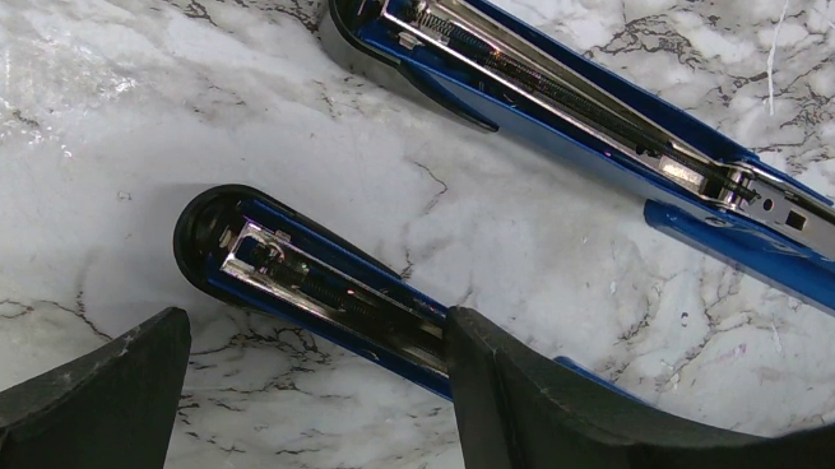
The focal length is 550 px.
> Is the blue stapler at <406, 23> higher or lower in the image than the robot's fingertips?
The blue stapler at <406, 23> is higher in the image.
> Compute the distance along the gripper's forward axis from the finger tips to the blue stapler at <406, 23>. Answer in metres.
0.042 metres from the fingertips.
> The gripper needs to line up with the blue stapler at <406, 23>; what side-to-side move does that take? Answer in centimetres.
Looks like 2.2 centimetres to the right.
